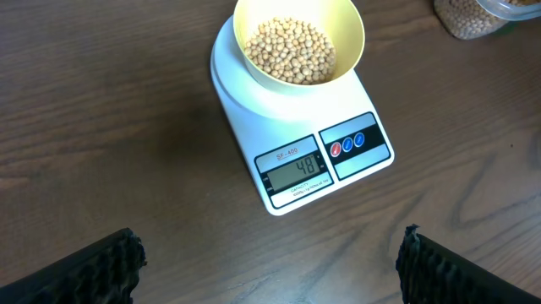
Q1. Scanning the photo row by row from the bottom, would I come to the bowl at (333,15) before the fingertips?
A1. no

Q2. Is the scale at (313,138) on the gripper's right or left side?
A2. right

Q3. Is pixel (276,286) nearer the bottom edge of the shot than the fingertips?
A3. yes

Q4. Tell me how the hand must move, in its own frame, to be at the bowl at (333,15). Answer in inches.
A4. 2.4 inches to the right, 2.9 inches up and 9.3 inches forward

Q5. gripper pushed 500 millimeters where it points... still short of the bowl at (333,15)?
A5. no

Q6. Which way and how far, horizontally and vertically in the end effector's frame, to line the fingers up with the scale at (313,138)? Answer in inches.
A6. 1.6 inches to the right and 1.5 inches down

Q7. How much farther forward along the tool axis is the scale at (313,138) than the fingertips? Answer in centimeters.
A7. 18.7 centimeters

